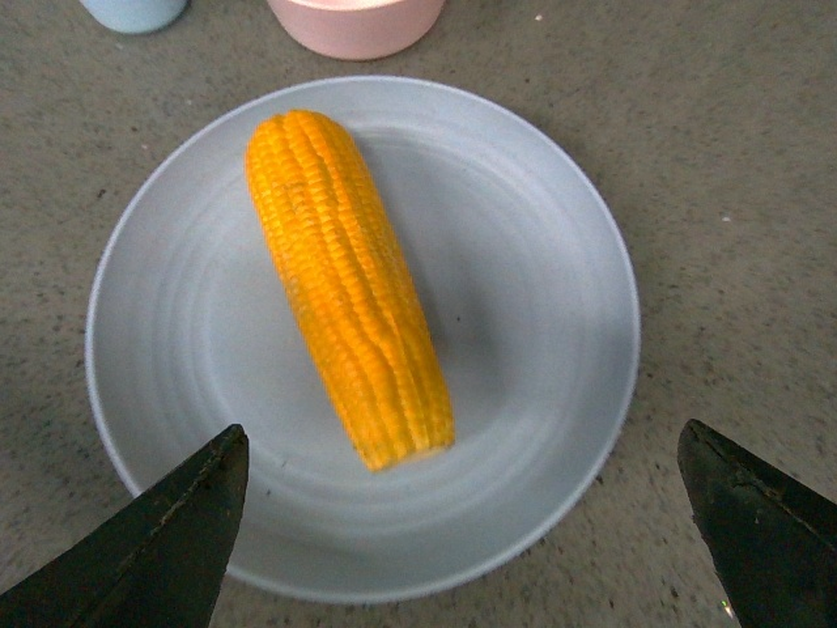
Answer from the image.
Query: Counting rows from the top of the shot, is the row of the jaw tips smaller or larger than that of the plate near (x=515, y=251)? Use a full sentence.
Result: The row number is larger for the jaw tips.
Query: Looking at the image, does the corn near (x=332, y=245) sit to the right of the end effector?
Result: No
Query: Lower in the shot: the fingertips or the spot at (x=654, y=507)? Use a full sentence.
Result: In the shot, the spot at (x=654, y=507) appears lower than the fingertips.
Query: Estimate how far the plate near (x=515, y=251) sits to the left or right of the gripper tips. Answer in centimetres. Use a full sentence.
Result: To line the gripper up with the plate near (x=515, y=251), it needs to move 3.6 cm to the right.
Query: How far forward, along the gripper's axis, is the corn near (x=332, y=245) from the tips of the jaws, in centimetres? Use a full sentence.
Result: Along where the gripper points, the separation between its tips and the corn near (x=332, y=245) is 10.7 cm.
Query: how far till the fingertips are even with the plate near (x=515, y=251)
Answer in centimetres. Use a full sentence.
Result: To be level with the plate near (x=515, y=251), the gripper must still advance 14.9 cm.
